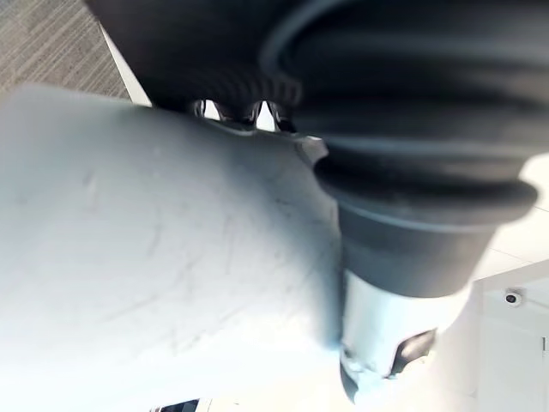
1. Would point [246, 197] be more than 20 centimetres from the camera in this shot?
No
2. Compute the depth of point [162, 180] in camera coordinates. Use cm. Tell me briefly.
The depth of point [162, 180] is 7.0 centimetres.
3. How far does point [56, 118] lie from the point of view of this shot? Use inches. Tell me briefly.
The camera is separated from point [56, 118] by 2.5 inches.
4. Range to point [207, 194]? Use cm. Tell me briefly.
The depth of point [207, 194] is 7.3 centimetres.
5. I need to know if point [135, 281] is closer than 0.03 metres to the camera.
No
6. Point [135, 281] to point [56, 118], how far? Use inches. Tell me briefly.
In the real scene, point [135, 281] and point [56, 118] are separated by 1.8 inches, point to point.
